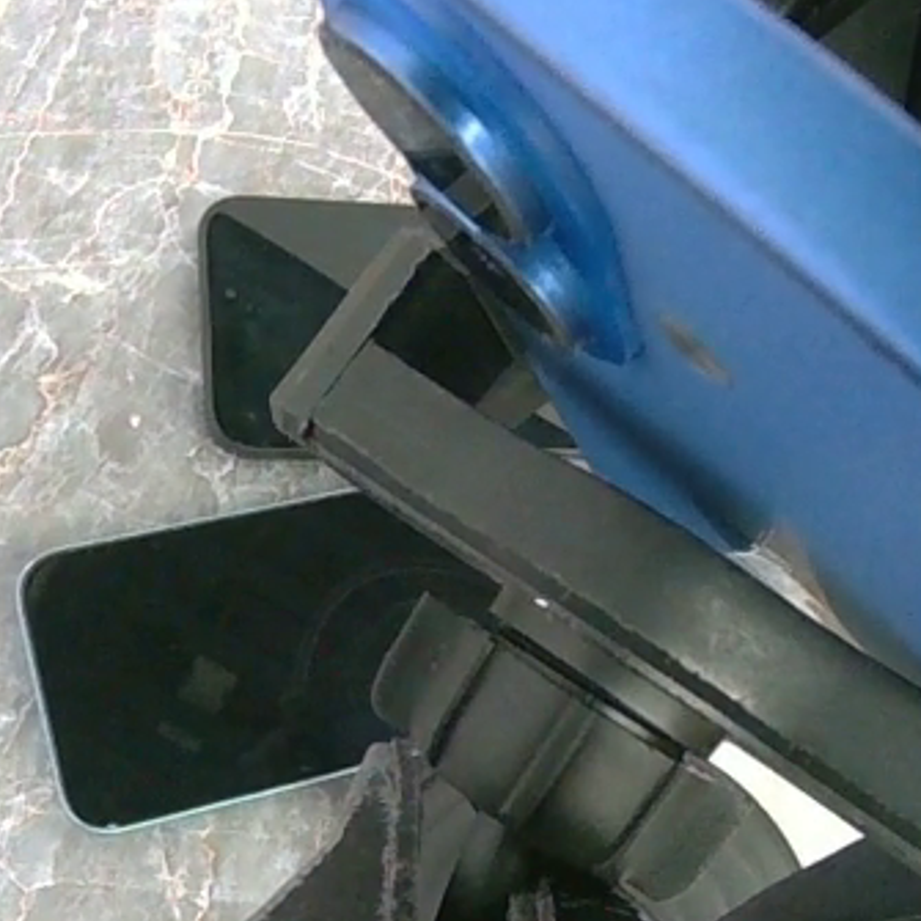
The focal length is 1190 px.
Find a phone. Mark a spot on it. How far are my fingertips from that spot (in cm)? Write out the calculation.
Where the fingertips would meet: at (476, 783), depth ≈ 14.9 cm
Phone: at (210, 625), depth ≈ 29.7 cm
Forward = object depth − fingertip depth = 29.7 − 14.9 = 14.8 cm
Right of the fingertips ≈ -6.8 cm
Down from the fingertips ≈ -2.1 cm
Distance = √(forward² + right² + down²) = √(14.8² + (-6.8)² + (-2.1)²) = 16.4 cm
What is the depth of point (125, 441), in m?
0.305
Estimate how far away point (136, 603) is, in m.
0.293
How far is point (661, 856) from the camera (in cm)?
11.1
